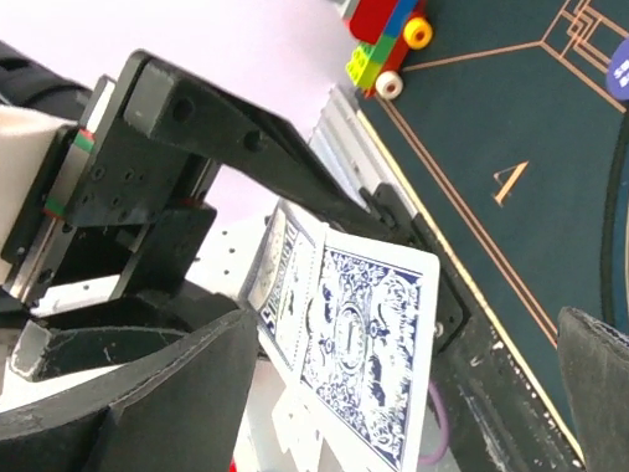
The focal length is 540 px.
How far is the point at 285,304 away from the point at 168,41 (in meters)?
0.500

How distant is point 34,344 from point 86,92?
0.335 feet

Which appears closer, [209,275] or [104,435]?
[104,435]

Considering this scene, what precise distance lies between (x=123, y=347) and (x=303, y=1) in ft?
1.734

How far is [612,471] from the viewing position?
3.83 inches

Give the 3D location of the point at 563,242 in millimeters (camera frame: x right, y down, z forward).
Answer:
(188, 5, 382)

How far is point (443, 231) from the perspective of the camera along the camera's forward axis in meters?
0.509

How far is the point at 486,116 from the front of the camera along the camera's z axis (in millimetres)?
471

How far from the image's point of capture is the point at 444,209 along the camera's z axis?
0.512 meters

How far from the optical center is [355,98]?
68.4 centimetres

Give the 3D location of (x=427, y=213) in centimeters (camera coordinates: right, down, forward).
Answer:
(11.5, -2.3, 53.6)

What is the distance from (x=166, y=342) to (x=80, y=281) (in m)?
0.040

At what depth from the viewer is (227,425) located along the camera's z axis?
0.418 ft

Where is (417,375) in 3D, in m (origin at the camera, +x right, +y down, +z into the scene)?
(0.025, 0.035, 0.130)

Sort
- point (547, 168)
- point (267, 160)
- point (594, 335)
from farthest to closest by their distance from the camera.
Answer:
point (547, 168), point (267, 160), point (594, 335)

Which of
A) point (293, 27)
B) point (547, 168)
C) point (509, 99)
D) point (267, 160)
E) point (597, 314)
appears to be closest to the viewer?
point (267, 160)

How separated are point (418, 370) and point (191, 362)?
0.054 metres

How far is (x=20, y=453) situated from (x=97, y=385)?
0.112 ft

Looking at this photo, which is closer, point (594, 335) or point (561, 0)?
point (594, 335)

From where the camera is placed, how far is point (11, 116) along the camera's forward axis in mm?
175

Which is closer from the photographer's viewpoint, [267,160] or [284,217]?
[267,160]

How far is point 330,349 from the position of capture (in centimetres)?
17.9

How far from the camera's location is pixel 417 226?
547mm
